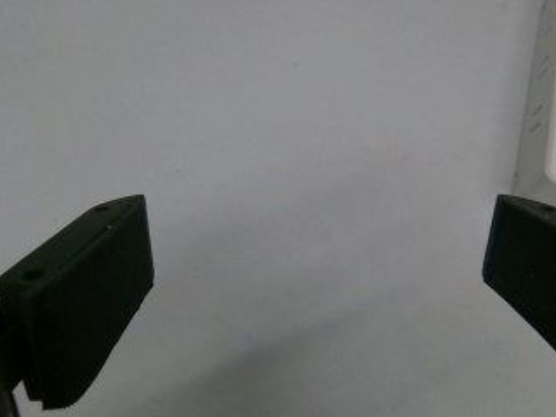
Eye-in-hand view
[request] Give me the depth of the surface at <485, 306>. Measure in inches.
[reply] Approximately 5.7 in.
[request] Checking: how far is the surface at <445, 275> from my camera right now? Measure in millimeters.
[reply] I'd say 152 mm.
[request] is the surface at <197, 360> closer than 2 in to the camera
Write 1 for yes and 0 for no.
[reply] 0
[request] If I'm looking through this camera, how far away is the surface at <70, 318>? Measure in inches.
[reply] Approximately 2.6 in.
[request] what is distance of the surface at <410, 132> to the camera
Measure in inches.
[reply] Estimated at 7.4 in.
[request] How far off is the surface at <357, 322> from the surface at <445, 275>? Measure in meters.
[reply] Close to 0.043 m.
